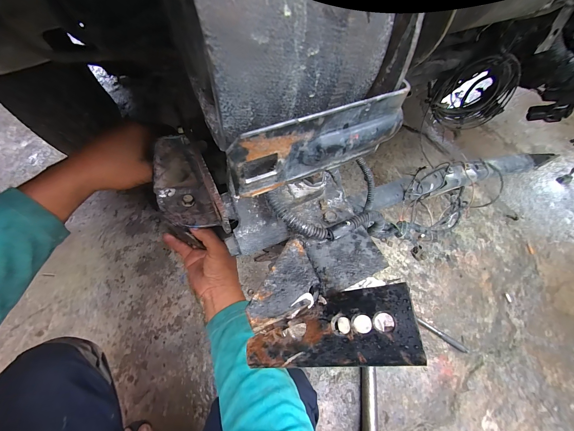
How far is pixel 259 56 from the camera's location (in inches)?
3.54

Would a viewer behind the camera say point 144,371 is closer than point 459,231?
Yes

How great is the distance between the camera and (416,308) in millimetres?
687

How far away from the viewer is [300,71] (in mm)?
100

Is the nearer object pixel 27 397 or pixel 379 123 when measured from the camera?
pixel 379 123

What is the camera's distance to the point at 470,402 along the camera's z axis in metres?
0.617

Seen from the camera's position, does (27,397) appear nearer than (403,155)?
Yes

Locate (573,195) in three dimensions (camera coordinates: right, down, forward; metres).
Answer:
(1.031, -0.070, 0.887)

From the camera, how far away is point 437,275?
0.734 meters

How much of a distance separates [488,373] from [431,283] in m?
0.253

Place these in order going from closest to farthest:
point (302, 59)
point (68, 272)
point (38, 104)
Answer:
point (302, 59)
point (38, 104)
point (68, 272)

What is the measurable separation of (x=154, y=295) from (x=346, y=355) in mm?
682

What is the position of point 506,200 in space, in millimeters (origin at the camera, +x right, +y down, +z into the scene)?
(773, -52, 868)

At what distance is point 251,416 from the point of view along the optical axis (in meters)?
0.282

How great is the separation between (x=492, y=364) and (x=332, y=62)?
901 mm

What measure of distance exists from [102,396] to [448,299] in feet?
2.628

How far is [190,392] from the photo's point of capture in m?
0.600

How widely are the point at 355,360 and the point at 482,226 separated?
33.99 inches

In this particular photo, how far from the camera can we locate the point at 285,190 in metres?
0.233

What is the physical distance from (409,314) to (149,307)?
0.722 metres

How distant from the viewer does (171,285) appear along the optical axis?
714 mm

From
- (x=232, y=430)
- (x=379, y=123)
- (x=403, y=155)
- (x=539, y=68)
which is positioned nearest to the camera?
(x=379, y=123)

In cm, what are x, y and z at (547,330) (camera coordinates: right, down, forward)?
(75.3, 33.3, 71.3)
